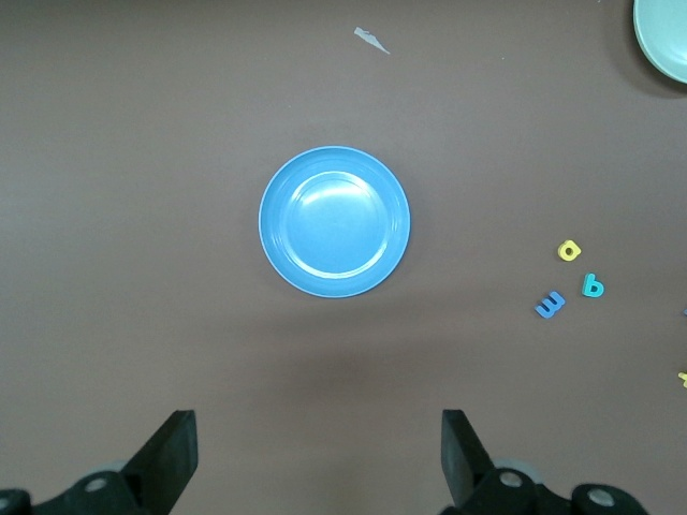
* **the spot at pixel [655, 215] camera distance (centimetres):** 56
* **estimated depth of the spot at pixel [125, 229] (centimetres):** 57
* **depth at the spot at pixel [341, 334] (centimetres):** 58
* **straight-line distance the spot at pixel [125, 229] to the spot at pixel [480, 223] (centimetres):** 49
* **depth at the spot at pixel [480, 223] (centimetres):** 56
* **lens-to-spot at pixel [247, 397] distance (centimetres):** 59
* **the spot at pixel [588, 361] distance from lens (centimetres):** 58
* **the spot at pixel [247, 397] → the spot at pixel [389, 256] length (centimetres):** 29
